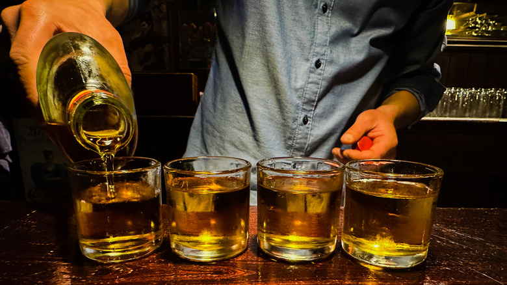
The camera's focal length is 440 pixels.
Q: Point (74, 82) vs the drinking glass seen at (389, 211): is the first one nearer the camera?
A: no
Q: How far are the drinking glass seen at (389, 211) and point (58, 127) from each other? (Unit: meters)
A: 0.214m
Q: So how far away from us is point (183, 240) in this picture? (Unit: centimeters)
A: 25.4cm
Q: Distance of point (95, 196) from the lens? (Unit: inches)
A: 9.9in
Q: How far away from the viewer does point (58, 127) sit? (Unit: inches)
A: 11.4in
